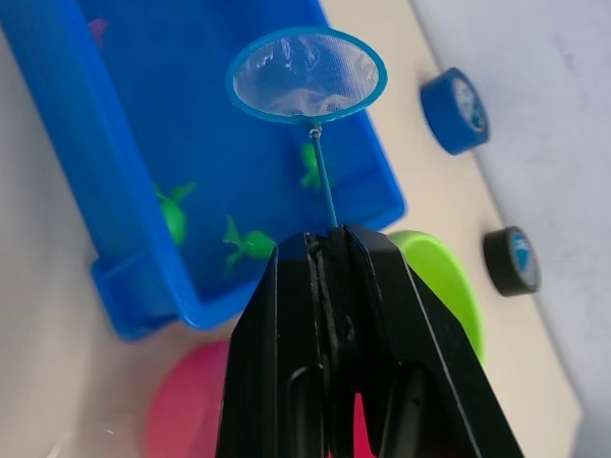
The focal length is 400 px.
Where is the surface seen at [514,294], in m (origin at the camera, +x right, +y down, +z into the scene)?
(0.298, 0.093, 0.570)

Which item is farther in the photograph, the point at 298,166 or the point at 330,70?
the point at 298,166

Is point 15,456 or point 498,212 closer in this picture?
point 15,456

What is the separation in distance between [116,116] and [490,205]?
570 millimetres

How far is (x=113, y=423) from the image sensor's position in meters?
0.196

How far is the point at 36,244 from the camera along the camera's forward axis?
193 millimetres

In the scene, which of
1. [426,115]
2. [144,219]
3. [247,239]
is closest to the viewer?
[144,219]

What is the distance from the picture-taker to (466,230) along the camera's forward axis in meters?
0.535

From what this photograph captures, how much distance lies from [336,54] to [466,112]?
1.431ft

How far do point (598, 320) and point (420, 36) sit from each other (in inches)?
22.02

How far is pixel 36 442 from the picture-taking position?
17.5cm

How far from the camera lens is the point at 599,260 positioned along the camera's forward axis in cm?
65.2

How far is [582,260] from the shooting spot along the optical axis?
66.6 cm

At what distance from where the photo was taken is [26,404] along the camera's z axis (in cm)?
17.6

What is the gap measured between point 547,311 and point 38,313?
2.553 ft

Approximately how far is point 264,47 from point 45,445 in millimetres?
214

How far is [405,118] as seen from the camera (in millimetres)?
505

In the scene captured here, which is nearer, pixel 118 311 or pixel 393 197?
pixel 118 311

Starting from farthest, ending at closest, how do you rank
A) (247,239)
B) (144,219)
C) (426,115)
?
(426,115) → (247,239) → (144,219)

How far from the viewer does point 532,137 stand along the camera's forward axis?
25.74 inches

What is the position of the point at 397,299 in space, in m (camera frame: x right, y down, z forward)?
(0.015, 0.011, 0.065)

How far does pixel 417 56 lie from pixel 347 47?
1.467 ft

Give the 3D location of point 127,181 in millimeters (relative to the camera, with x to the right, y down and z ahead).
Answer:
(-74, -20, 165)
